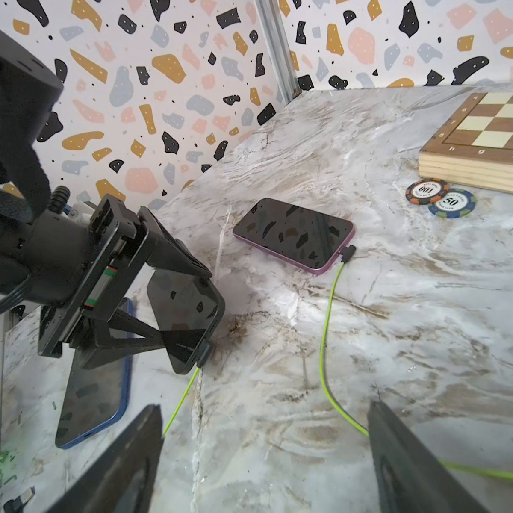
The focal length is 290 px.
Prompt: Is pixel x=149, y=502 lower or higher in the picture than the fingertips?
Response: lower

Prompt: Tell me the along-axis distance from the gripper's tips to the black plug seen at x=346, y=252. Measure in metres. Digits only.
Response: 0.195

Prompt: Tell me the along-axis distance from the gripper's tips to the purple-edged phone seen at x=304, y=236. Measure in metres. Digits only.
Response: 0.232

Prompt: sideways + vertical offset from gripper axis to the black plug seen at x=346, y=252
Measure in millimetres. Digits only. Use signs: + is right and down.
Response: (79, 38)

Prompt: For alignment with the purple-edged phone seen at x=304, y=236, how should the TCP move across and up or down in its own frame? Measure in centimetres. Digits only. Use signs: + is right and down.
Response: (4.0, 3.8)

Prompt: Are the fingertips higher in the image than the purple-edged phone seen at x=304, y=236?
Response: no

